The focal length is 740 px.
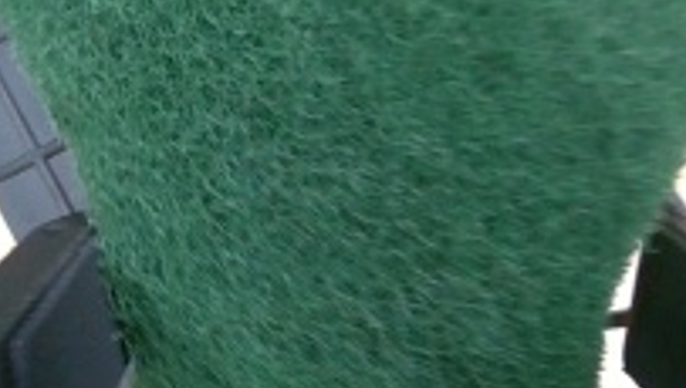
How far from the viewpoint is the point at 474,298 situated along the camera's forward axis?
0.08m

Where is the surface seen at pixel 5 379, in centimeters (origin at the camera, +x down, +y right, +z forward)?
(1.6, -2.8, 6.0)

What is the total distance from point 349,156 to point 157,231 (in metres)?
0.02

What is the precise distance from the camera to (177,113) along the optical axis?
7.5 cm

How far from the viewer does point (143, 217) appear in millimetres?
80

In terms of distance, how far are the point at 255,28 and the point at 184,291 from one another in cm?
3.0

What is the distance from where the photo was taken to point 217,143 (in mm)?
76

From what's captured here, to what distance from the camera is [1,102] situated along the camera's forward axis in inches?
5.96

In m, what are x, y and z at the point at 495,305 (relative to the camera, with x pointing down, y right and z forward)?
(0.012, 0.016, 0.078)

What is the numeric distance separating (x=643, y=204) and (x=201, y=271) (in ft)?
0.15

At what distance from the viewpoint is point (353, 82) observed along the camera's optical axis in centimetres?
7.2

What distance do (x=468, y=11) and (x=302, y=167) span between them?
0.072 ft

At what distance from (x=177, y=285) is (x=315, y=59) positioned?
3.0cm

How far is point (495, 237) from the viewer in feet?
0.25

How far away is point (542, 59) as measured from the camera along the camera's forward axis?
2.74 inches

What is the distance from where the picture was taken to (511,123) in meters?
0.07

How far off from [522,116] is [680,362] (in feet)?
0.12

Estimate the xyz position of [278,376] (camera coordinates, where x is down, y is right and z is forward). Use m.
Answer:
(0.021, -0.007, 0.083)
